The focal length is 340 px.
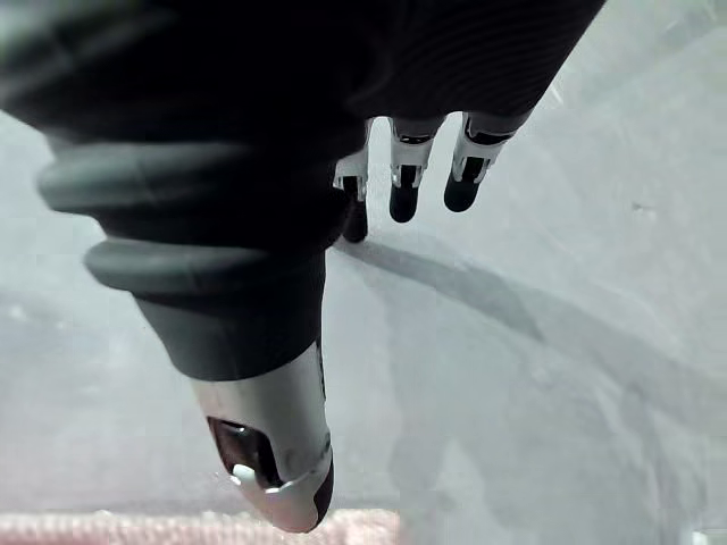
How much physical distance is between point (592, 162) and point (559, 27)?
0.296m

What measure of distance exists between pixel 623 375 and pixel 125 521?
296 millimetres

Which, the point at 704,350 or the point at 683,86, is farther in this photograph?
the point at 683,86

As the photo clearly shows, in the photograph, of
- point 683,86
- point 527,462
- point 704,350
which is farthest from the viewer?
point 683,86

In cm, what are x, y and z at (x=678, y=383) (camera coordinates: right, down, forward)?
(25.7, 7.7, 26.6)

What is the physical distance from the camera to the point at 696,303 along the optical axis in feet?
1.007

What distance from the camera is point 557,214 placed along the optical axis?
257 mm

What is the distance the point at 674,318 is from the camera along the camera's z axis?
285 mm

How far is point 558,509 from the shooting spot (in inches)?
7.38

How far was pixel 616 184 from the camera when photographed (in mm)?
303

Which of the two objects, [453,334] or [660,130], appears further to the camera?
[660,130]

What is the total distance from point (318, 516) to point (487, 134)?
0.129m

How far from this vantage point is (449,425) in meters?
0.173

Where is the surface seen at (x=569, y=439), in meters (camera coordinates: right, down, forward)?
(0.130, 0.092, 0.204)

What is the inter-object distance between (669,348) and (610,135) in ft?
0.655

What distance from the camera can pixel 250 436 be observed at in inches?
2.61

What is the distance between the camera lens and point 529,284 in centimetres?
22.5

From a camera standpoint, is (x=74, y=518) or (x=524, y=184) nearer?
(x=74, y=518)

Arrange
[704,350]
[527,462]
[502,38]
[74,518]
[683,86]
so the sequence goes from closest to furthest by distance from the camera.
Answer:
[502,38], [74,518], [527,462], [704,350], [683,86]

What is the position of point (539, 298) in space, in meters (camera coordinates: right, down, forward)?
(0.123, 0.008, 0.226)

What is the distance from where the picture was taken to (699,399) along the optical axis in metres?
0.272

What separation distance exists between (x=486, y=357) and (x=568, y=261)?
0.371ft

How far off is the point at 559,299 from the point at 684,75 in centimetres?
49.2
